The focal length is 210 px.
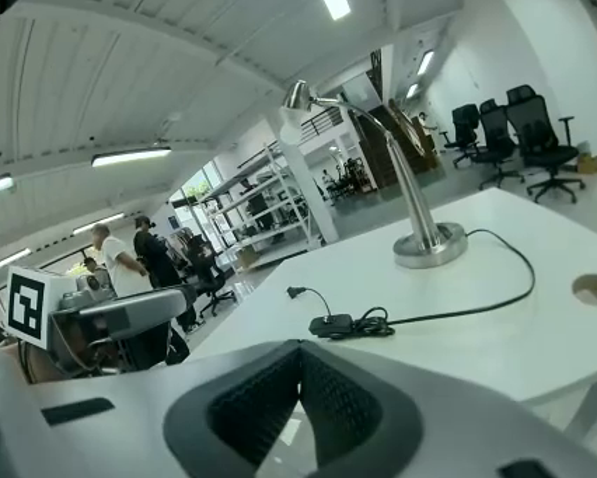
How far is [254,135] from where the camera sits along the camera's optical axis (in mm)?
4592

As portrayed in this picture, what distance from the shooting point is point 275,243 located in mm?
4425

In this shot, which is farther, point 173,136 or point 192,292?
point 173,136

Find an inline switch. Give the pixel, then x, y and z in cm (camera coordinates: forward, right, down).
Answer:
(337, 325), at (28.9, 5.5, 12.5)

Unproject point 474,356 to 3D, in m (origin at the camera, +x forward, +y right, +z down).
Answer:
(0.166, 0.183, 0.123)

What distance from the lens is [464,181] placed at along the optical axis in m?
2.96

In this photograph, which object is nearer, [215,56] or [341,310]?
[341,310]

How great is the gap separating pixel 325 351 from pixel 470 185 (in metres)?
3.91

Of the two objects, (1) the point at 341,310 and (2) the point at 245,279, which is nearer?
(1) the point at 341,310

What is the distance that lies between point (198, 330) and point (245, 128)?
3532 millimetres

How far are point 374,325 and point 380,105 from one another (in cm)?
598.9

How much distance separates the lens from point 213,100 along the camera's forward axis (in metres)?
2.76

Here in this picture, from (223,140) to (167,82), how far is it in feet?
6.44

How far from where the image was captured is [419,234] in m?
0.39

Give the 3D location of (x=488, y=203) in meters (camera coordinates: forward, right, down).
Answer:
(0.442, 0.499, -0.093)

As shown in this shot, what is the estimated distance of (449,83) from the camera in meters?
3.18

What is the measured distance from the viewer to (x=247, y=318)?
1.702ft

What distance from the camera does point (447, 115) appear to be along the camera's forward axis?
384.5 cm
